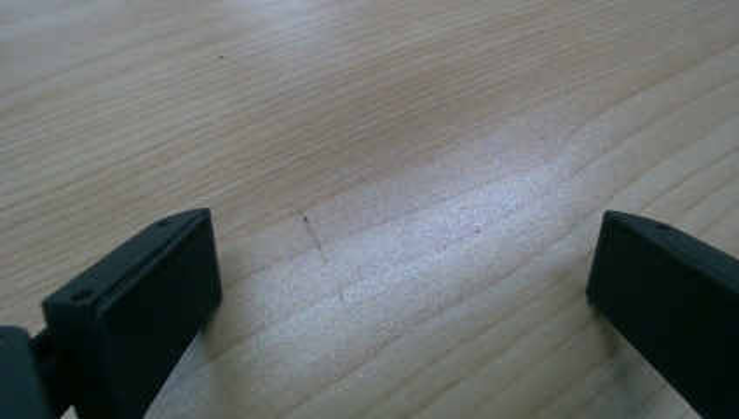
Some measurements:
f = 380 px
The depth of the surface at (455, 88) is 5.1 in.
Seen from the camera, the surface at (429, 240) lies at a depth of 4.2 in.
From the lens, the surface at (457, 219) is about 4.3 in away.
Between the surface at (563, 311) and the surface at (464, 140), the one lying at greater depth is the surface at (464, 140).
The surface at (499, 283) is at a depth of 4.0 in.
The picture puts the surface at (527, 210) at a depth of 4.3 in.
